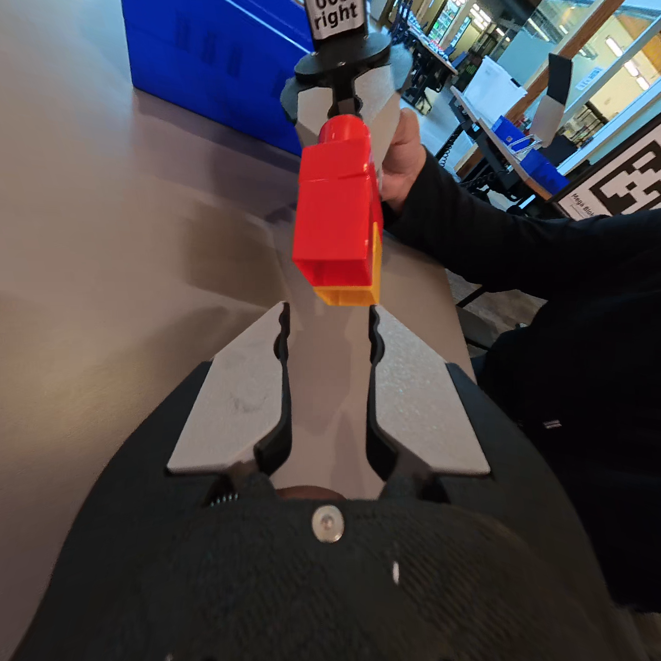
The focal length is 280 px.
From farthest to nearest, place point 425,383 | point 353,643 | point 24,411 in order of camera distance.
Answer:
point 24,411 > point 425,383 > point 353,643

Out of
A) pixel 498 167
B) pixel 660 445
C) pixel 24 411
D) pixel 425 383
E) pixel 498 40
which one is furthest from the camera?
pixel 498 40

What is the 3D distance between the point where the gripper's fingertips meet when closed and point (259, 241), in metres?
0.136

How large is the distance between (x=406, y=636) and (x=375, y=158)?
0.590ft

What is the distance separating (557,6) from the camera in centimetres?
435.0

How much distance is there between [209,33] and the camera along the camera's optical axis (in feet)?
0.822

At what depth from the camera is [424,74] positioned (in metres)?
4.689

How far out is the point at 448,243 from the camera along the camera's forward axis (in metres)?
0.374

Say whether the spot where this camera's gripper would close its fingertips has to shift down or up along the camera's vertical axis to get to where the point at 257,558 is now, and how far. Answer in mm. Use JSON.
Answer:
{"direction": "down", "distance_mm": 52}

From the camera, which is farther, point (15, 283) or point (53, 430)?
point (15, 283)

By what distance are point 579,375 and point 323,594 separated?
0.401m

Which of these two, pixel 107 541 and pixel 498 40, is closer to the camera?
pixel 107 541

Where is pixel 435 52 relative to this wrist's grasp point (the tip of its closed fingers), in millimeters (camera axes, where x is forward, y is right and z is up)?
(4075, 1604, 4224)

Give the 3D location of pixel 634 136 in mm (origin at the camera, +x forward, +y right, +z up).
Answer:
(720, 789, 505)

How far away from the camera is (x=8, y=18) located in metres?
0.247

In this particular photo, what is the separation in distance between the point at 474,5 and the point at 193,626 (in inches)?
312.05

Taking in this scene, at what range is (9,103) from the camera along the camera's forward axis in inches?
7.94

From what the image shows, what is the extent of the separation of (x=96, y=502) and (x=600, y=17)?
501.9 cm

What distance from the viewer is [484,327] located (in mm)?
703

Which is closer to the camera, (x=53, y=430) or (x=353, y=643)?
(x=353, y=643)

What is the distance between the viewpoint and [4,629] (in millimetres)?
94

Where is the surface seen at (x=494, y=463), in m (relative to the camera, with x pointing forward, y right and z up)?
(0.063, 0.038, -0.030)

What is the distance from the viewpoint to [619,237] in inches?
13.81

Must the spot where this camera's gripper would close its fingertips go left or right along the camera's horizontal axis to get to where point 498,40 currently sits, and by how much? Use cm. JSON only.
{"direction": "right", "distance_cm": 293.7}

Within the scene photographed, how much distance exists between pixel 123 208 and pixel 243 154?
16.5 cm

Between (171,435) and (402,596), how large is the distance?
0.059 meters

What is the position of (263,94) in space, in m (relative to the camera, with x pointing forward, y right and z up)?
(0.300, -0.073, 0.255)
